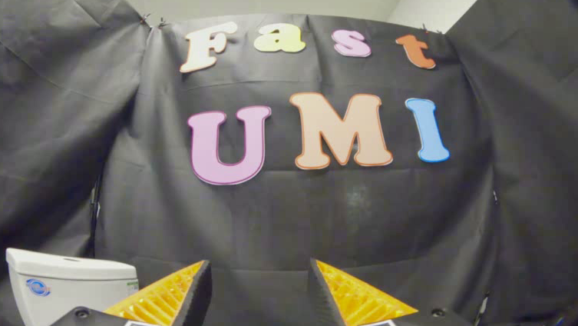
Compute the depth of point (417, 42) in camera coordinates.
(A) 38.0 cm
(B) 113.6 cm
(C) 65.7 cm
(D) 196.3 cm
(B) 113.6 cm
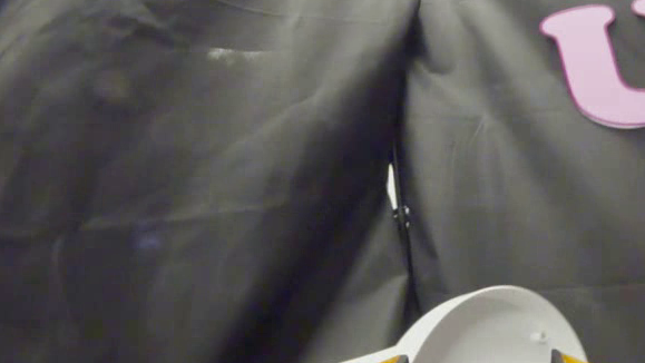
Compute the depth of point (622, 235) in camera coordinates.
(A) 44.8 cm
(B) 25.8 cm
(A) 44.8 cm
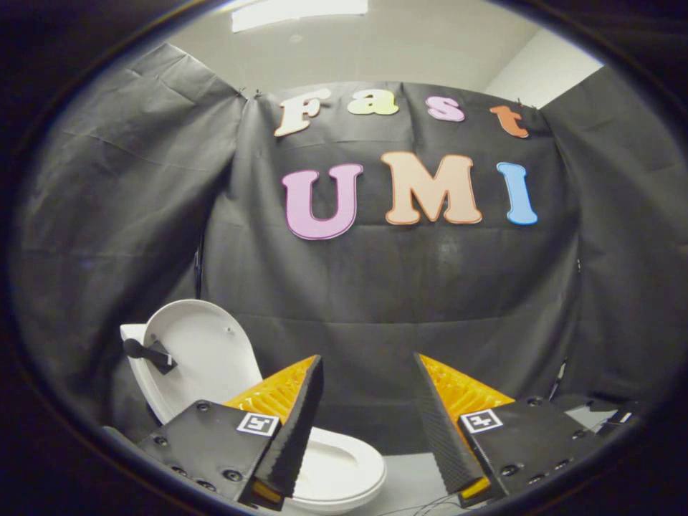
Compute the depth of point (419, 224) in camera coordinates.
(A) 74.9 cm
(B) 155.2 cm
(A) 74.9 cm
